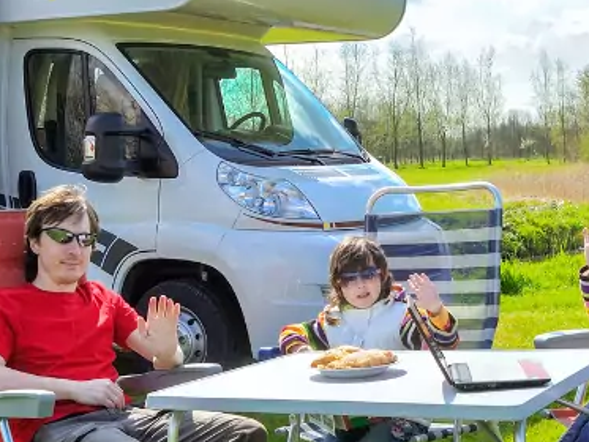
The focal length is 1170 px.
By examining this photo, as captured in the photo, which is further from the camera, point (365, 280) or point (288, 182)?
point (288, 182)

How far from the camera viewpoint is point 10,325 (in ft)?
12.5

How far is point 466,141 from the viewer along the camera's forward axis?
3558cm

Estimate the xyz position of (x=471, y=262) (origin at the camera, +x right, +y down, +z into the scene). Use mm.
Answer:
(745, 176, 4880)

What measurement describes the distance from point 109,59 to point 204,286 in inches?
52.6

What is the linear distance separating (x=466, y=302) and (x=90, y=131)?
2381 mm

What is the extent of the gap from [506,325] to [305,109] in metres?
2.61

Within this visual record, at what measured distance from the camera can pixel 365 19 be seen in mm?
7276

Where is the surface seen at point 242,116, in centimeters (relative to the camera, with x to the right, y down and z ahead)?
(-28, -58, 660)

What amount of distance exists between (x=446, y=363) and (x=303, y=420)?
4.04ft

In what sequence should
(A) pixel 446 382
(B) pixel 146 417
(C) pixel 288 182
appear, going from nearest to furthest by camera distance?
(A) pixel 446 382 → (B) pixel 146 417 → (C) pixel 288 182

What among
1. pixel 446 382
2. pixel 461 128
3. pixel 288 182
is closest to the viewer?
pixel 446 382

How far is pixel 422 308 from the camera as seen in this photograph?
4.02 meters

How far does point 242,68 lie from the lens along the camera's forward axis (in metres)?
6.84

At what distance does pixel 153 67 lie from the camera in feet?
21.2

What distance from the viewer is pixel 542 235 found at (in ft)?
43.5

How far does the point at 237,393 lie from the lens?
10.2 feet

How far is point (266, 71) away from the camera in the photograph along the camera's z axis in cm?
694

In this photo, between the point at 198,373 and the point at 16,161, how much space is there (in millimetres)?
3230

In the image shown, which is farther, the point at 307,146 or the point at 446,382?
the point at 307,146

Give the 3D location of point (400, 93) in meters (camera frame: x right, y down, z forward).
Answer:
(3.01, -3.60, 33.15)

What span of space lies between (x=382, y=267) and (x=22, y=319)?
3.97 feet
